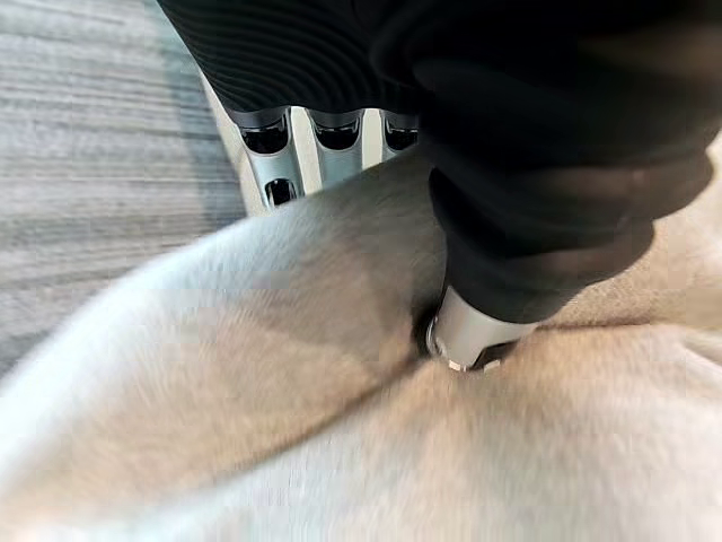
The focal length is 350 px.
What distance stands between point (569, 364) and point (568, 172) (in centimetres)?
6.2

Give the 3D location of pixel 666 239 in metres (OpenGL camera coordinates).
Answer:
(0.079, 0.014, -0.093)

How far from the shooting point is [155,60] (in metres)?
0.49

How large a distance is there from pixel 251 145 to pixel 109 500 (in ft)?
0.37

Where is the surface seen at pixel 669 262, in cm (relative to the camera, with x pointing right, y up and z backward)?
(7.9, 0.8, -9.2)

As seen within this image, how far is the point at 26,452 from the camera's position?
0.09 m

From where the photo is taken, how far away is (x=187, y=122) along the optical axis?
480mm

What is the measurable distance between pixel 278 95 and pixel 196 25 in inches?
0.91

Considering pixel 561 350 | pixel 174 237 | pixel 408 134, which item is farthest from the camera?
pixel 174 237

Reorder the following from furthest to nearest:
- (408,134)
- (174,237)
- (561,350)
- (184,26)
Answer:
(174,237)
(408,134)
(561,350)
(184,26)

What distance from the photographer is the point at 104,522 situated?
0.09m

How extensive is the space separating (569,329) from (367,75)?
8.1 cm

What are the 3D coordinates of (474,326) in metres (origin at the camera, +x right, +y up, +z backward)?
(0.024, -0.008, -0.080)

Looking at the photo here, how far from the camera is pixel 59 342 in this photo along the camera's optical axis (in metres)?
0.09

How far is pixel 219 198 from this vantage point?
18.23 inches

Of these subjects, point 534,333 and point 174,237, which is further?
point 174,237

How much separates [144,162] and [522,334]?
0.49 meters

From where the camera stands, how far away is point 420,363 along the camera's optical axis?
3.76 inches

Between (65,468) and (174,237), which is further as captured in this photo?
(174,237)

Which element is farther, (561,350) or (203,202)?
(203,202)

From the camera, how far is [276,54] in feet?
0.25

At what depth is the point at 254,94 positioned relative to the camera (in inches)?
3.57

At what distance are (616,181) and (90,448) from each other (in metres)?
0.13
